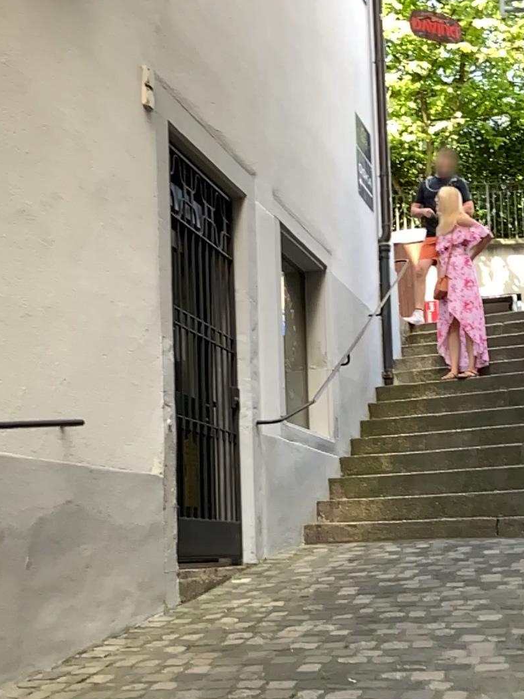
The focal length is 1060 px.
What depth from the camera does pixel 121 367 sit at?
14.5 feet

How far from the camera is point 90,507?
4.10m

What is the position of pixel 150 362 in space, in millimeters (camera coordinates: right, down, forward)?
(-488, 59, 4711)

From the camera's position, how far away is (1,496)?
3.56 meters

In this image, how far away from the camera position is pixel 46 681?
343cm

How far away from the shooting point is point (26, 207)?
154 inches

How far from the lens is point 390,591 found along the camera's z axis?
179 inches

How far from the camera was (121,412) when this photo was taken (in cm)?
440

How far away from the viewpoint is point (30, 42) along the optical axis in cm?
407

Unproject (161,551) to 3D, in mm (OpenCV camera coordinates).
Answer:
(-449, 898, 4682)

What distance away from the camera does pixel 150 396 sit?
4.69 m
